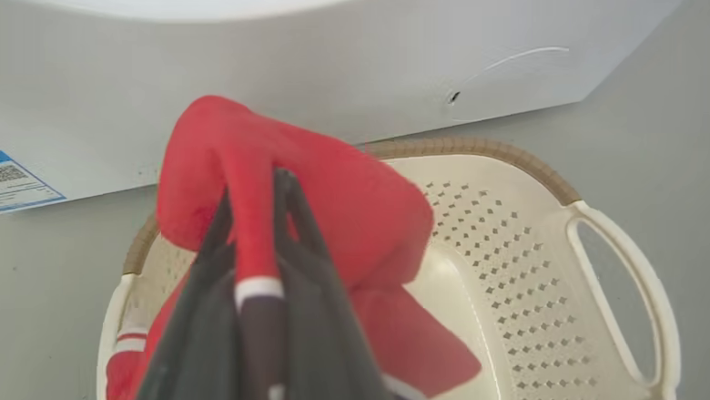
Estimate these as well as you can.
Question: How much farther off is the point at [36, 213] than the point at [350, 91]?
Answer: 7.2 cm.

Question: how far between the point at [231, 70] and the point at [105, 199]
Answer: 24.8 cm.

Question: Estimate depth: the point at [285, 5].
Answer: 25.9 cm.

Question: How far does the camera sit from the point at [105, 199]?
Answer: 44.0 cm.

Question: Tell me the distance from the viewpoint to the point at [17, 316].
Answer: 39.4 cm.

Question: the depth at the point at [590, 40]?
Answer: 37.5 cm.

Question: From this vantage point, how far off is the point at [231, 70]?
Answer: 29.5 cm.

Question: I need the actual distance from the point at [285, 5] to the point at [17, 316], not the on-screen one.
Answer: 39.2 cm.

